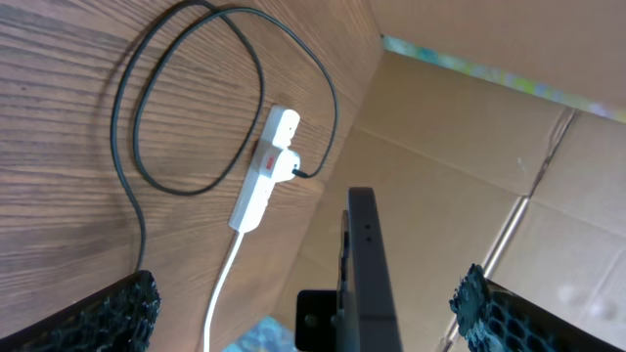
Input: Check the photo: how much farther is pixel x=290, y=247 than pixel x=20, y=137? No need to be exact.
Output: 60 cm
Input: Is the gap between the camera and pixel x=506, y=227 smaller than 31 cm?
Output: No
Input: Hey, which is nearer the camera, pixel x=93, y=328 or pixel x=592, y=158?
Output: Pixel x=93, y=328
Input: How much distance separates the camera from pixel x=449, y=76? No need to be exact.
Output: 75 cm
Input: Work out how far pixel x=357, y=135 is from the camera's viewpoint. No need to be exact.
Output: 83 cm
